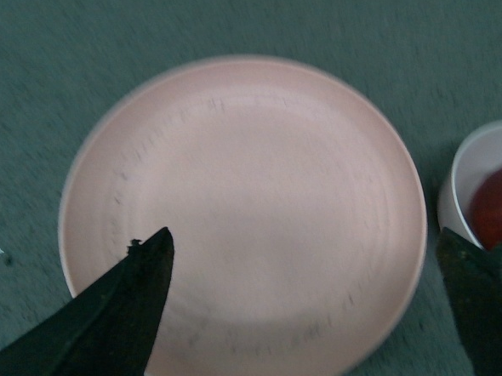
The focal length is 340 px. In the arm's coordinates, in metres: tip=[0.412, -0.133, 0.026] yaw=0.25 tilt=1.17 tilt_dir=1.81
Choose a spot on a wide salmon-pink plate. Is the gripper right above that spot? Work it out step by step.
Wide salmon-pink plate: at (281, 182)
Spot straight below the gripper: (278, 332)
Error right in the picture: about 0.002 m
Error up in the picture: about 0.098 m
Picture right, in the arm's axes = (cos(yaw), sin(yaw)) = (cos(0.25), sin(0.25)) = (0.969, 0.247)
Picture up, in the arm's axes = (-sin(yaw), cos(yaw)) = (-0.247, 0.969)
Move = error right * picture right + error up * picture up = 0.002 * (0.969, 0.247) + 0.098 * (-0.247, 0.969) = (-0.022, 0.095) m
New position = tip + move = (0.412, -0.133) + (-0.022, 0.095) = (0.390, -0.038) m
Distance to move = sqrt((-0.022)^2 + 0.095^2) = 0.098 m
Lined up (within 0.02 m)? 0.098 >= 0.02, so no
